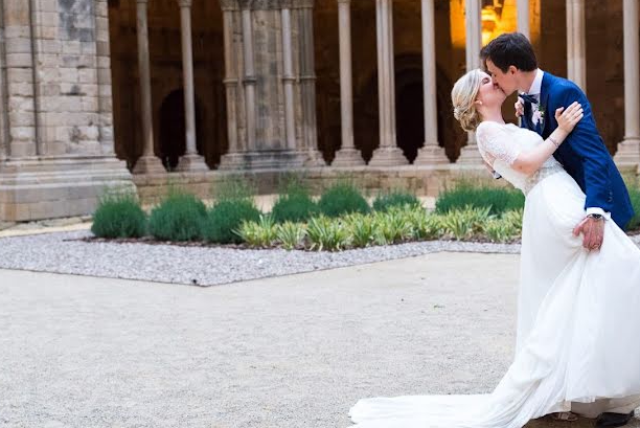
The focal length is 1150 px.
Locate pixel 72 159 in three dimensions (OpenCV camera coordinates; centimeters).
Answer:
(-302, -66, 1410)

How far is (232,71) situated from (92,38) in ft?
13.5

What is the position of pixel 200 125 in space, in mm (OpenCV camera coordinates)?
(-2361, -1754, 22720)

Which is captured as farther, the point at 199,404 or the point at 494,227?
the point at 494,227

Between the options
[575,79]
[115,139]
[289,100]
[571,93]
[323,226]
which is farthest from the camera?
[115,139]

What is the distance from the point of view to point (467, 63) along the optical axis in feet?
53.5

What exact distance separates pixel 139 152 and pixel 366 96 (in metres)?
4.55

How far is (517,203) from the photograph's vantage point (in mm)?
11343

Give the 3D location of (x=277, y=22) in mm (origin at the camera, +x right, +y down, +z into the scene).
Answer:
(-663, -2998, 18012)

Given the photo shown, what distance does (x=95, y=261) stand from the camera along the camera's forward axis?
9.38 metres

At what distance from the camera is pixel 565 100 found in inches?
145

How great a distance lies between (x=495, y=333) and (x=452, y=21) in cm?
1555

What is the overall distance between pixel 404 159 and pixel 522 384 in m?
13.9

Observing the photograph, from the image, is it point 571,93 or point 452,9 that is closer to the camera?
point 571,93

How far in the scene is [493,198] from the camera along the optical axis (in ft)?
37.8

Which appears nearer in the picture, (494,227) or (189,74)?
(494,227)

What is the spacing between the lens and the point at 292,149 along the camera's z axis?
18.1 meters

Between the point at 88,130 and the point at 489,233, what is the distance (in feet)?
20.0

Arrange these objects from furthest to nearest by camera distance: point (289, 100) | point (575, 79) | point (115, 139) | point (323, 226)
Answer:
point (115, 139) > point (289, 100) > point (575, 79) > point (323, 226)

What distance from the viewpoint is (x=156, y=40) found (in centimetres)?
2188

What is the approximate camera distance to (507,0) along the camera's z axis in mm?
19677

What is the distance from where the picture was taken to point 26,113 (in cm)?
1377

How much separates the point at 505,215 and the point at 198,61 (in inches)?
510
